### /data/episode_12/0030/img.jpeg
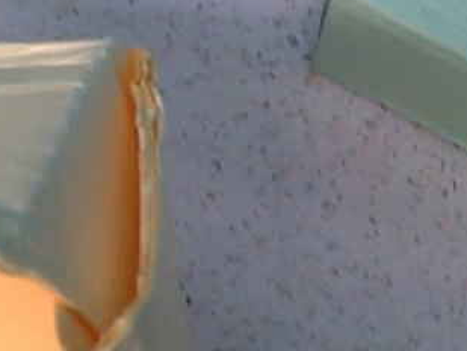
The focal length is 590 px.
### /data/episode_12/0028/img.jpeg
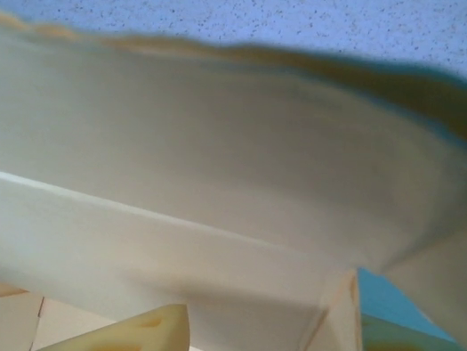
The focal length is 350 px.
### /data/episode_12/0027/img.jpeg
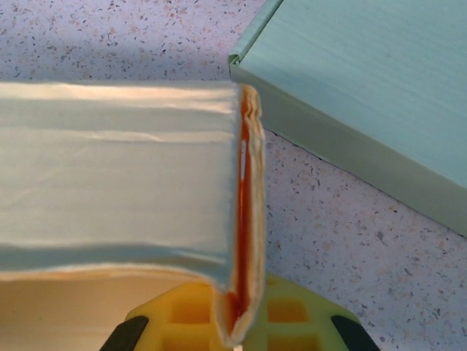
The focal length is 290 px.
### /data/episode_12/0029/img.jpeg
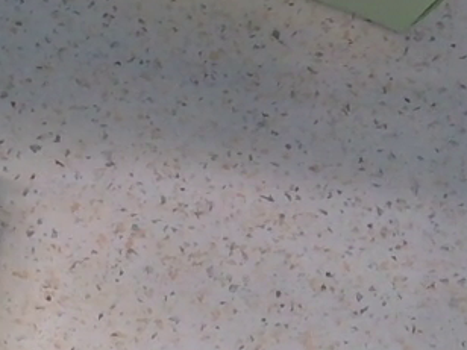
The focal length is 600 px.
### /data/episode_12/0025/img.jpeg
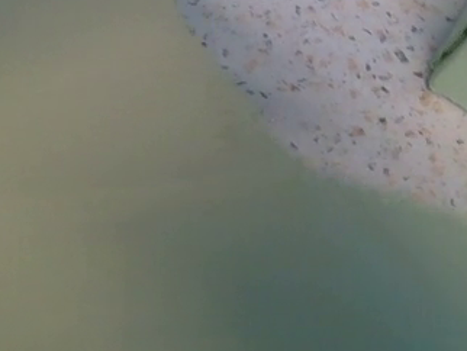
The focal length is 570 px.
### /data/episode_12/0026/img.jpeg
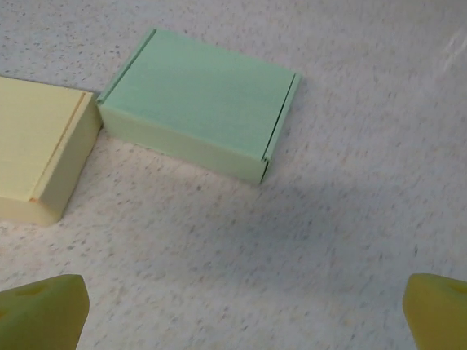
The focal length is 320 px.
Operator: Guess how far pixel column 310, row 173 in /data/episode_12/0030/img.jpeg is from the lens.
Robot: 19.9 centimetres
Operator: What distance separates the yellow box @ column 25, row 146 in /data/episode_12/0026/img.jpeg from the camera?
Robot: 24.2 centimetres
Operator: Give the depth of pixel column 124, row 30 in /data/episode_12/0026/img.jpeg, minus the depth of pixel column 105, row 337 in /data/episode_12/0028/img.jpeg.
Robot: 28.8 centimetres
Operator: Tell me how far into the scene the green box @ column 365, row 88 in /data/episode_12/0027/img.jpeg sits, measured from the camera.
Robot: 11.3 centimetres
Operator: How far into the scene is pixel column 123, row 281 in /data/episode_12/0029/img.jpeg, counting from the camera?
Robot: 23.5 centimetres
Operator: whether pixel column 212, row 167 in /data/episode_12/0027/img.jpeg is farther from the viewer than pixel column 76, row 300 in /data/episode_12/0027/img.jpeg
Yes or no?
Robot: no
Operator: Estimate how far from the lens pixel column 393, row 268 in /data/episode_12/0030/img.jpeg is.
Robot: 18.9 centimetres
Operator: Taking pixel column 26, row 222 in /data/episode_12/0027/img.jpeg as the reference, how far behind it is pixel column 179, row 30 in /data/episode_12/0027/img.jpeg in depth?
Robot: 8.7 centimetres
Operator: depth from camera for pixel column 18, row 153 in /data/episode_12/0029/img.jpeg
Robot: 23.7 centimetres
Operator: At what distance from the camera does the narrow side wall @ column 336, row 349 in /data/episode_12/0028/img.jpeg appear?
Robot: 6.8 centimetres
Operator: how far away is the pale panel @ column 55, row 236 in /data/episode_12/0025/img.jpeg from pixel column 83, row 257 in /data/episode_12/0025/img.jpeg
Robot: 0.8 centimetres
